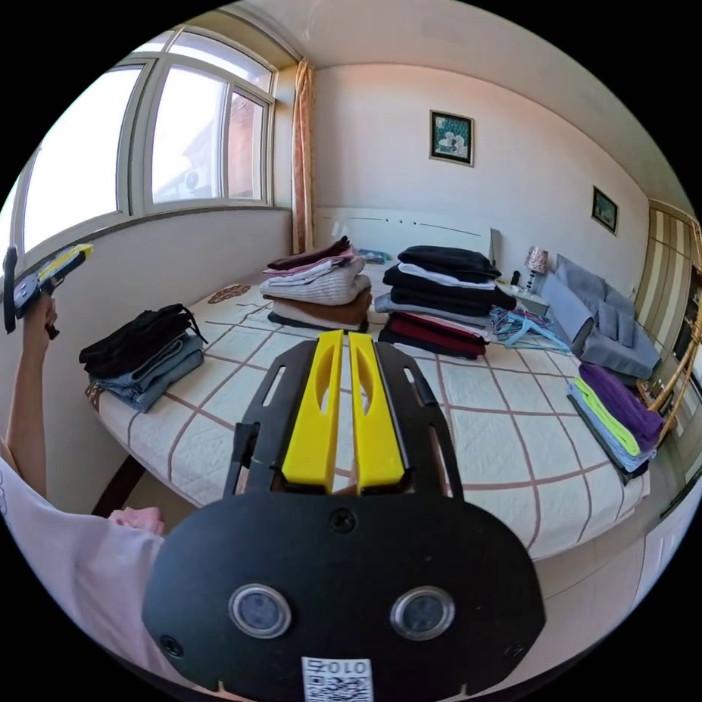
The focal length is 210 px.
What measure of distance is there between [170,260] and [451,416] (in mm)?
1322

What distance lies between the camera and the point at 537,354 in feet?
2.23

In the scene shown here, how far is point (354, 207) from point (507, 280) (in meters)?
1.81

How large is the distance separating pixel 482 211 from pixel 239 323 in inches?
92.84

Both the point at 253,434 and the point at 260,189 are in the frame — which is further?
the point at 260,189

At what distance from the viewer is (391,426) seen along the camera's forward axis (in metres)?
0.07

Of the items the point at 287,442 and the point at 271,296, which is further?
the point at 271,296

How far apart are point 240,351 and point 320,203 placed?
2.04 m

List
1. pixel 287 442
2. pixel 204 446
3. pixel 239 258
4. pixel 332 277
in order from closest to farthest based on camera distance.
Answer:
pixel 287 442 → pixel 204 446 → pixel 332 277 → pixel 239 258

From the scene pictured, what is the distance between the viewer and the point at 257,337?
68.6cm

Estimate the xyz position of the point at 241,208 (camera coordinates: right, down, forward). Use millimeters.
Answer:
(-755, -1000, 1175)

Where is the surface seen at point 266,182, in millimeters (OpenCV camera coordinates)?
(-798, -1634, 1592)

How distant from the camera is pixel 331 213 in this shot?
1976mm

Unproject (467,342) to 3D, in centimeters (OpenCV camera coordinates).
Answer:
(35.7, -2.9, 59.4)

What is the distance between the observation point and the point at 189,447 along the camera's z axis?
0.33 m

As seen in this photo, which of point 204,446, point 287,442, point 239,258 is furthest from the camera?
point 239,258

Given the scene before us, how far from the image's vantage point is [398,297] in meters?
0.59

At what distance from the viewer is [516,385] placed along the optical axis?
0.53 m

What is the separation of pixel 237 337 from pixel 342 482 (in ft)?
1.98

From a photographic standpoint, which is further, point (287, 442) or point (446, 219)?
point (446, 219)

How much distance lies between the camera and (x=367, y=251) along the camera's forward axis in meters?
1.99

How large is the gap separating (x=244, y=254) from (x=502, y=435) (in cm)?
170.6

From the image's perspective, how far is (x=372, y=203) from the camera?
1.87m
